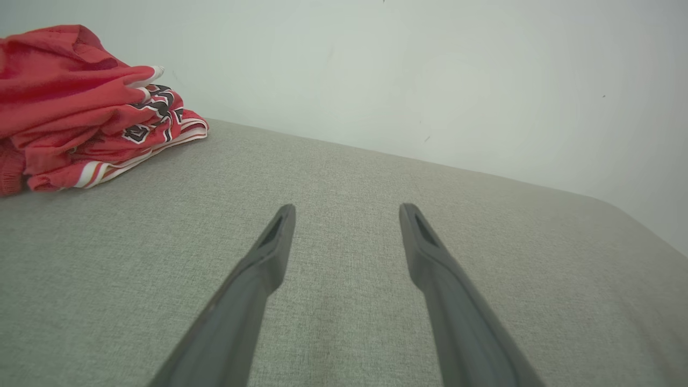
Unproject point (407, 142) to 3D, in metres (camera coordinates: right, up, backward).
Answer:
(0.160, 0.161, -0.667)

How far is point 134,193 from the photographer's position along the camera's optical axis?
0.26 m

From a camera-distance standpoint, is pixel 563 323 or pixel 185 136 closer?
pixel 563 323

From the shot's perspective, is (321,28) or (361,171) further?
(321,28)

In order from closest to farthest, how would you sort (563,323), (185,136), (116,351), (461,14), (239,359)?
(239,359) → (116,351) → (563,323) → (185,136) → (461,14)

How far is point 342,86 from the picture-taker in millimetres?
596

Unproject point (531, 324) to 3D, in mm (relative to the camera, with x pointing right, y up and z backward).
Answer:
(172, -110, -235)

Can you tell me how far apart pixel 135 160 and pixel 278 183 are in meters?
0.16

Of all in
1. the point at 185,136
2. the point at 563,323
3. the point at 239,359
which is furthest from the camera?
the point at 185,136

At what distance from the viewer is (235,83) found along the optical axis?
1.946 ft

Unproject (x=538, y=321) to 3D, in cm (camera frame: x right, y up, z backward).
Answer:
(18.3, -11.0, -23.9)

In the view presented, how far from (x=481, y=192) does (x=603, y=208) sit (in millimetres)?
340

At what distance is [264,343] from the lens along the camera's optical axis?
0.18 m

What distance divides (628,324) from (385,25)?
24.00 inches

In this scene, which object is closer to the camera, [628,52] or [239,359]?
[239,359]

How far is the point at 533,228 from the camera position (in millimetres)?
364

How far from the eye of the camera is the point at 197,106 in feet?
2.02

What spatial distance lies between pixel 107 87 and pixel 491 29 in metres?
0.66

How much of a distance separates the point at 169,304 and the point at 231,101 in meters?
0.55

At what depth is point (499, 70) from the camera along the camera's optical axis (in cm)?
57.3

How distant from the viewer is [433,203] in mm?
356

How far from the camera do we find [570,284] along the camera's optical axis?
0.28m

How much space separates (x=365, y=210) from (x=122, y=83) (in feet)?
0.92
